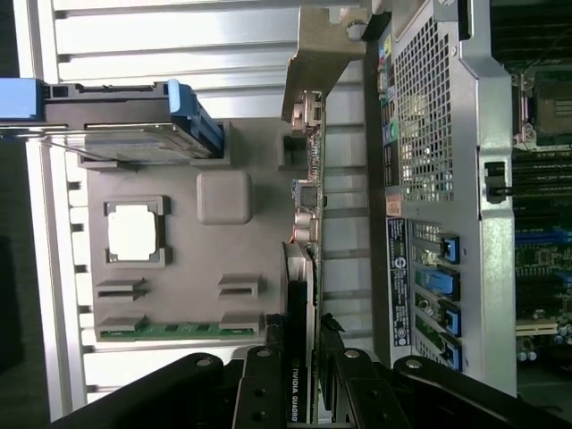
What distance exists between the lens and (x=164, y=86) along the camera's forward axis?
0.173 metres

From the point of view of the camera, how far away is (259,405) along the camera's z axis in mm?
78

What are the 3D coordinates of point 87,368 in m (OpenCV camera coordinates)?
(-0.194, 0.147, 0.341)

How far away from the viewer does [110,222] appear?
0.313 meters

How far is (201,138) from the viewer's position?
8.90 inches

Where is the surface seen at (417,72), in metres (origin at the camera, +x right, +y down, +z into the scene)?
(0.089, -0.097, 0.233)

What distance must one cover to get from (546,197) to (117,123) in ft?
1.157

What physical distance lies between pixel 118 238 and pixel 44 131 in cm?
15.1

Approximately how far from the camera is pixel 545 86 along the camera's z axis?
1.021 ft

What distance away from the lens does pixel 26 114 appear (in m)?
0.169

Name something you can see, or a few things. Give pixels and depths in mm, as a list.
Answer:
- gpu (304, 241): 152 mm
- case wall (429, 178): 225 mm

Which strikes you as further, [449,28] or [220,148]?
[220,148]

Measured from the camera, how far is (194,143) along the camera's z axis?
8.90 inches

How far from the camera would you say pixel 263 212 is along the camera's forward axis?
330 mm

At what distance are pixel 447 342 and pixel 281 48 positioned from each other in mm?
280

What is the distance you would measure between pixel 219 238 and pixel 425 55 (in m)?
0.222

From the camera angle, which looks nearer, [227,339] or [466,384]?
[466,384]
